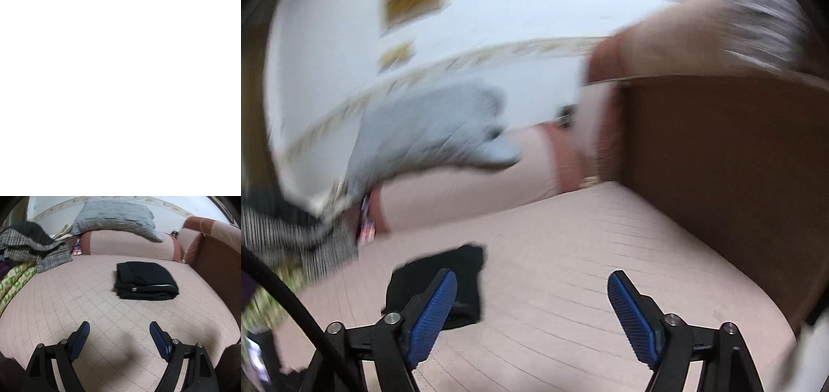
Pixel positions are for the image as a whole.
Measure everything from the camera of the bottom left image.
I'd like the distance from the camera to the grey quilted pillow near (114, 221). Give it in m.

0.462 metres

Work out how far the pink bolster near (129, 244) is from the camera's viewpoint. Give it in m.

0.560 metres

Check the photo: how much farther is point (70, 272) than the black pants near (144, 281) (m)?

0.124 metres

So how far away from us is the pink quilted sofa seat near (74, 301) in this picture (m)?

0.241 metres

Measure the straight-line distance from the grey quilted pillow near (114, 221) to point (147, 247). Give it in m.

0.296 metres

